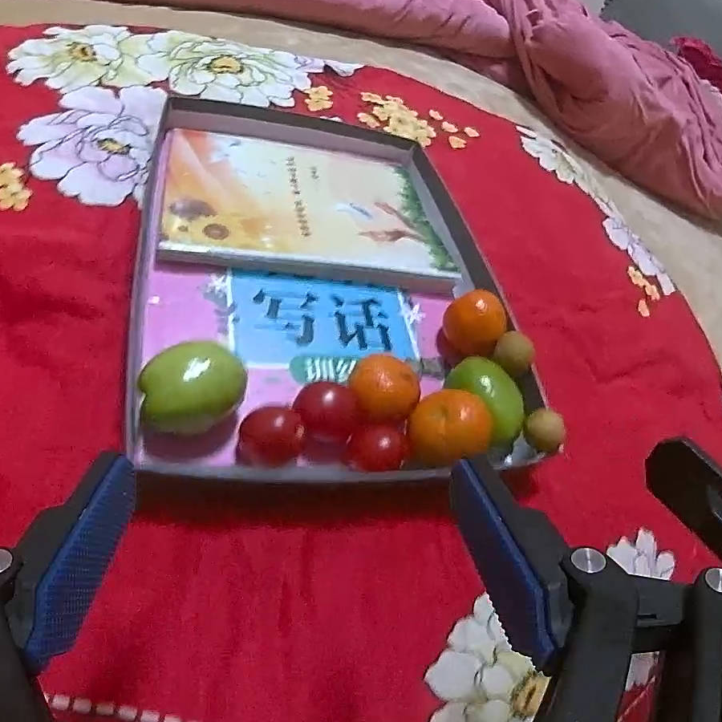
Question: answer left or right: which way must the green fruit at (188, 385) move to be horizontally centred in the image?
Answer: Right.

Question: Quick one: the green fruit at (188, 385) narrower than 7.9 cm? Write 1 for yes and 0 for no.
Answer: 1

